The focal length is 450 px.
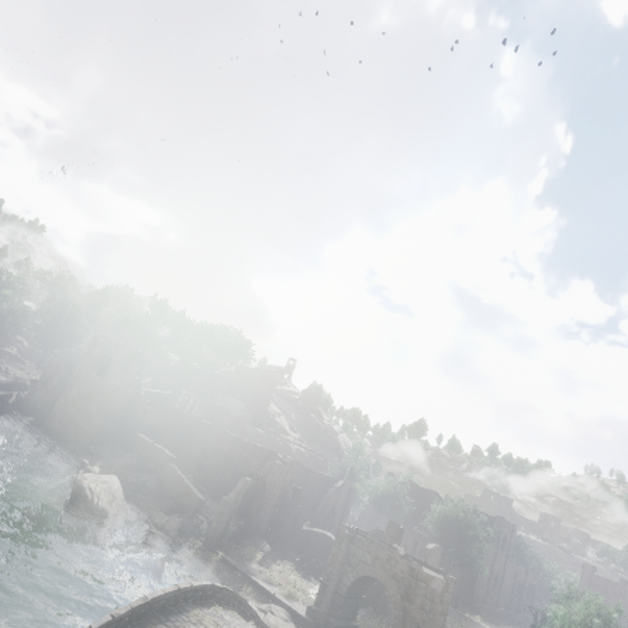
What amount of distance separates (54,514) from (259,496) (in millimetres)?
16555

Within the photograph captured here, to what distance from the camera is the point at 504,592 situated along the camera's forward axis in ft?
259

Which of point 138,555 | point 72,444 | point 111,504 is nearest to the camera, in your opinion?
point 138,555

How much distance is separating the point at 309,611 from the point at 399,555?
24.0 feet

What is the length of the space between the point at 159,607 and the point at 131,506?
23.7m

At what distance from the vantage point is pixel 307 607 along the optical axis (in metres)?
31.3

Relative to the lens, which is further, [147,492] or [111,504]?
[147,492]

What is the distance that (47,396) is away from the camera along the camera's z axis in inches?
2013

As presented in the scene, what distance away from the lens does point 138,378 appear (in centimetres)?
5532

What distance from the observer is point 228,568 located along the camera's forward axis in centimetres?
3478

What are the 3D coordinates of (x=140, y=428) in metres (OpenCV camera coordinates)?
(-20.85, 13.65, 53.55)

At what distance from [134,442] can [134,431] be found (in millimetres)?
2267

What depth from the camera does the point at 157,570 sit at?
101ft

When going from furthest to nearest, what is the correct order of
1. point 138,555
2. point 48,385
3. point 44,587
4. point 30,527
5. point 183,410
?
point 183,410, point 48,385, point 138,555, point 30,527, point 44,587

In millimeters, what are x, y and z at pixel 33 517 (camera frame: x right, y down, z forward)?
(-18889, 13612, 30153)

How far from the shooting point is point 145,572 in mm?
30705

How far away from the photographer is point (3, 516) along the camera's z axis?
29905mm

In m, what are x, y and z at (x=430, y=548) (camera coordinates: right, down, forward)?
(12.31, 25.20, 50.61)

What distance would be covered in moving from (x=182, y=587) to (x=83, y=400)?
3610 cm

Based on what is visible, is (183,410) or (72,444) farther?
(183,410)

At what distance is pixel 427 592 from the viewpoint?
28281 millimetres

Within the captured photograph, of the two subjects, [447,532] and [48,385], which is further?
[447,532]

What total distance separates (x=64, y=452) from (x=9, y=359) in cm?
3655
